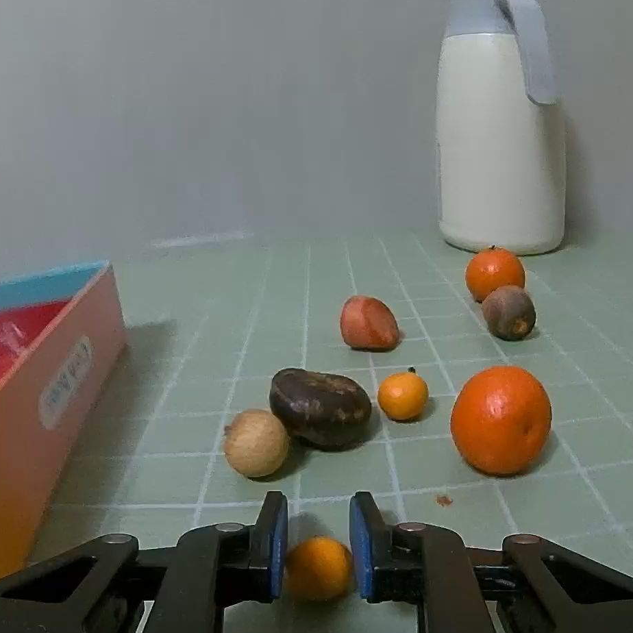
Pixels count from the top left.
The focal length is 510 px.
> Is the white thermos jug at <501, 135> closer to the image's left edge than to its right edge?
No
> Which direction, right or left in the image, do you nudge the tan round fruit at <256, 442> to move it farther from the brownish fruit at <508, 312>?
Left
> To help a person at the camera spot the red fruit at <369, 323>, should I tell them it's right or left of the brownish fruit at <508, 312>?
Left
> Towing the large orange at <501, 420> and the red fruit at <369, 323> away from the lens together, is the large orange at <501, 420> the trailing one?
Yes
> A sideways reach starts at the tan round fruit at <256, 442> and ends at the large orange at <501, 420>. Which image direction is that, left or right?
Right
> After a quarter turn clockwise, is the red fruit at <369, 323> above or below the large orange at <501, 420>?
Above
